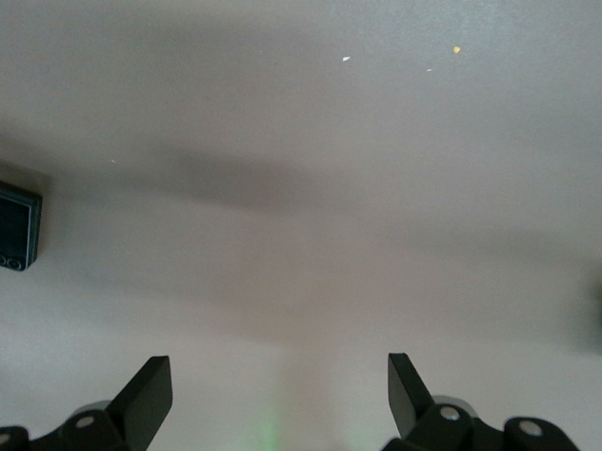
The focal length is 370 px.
What's the distance from my viewpoint to the point at x=86, y=297? In inches, please. Digits only. 15.2
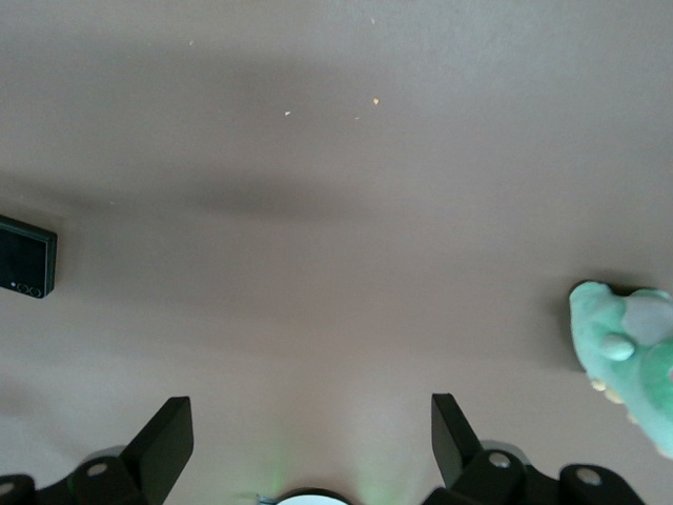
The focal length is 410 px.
What's the distance from my viewpoint to the point at x=272, y=388? In inches, please. Digits only. 20.7
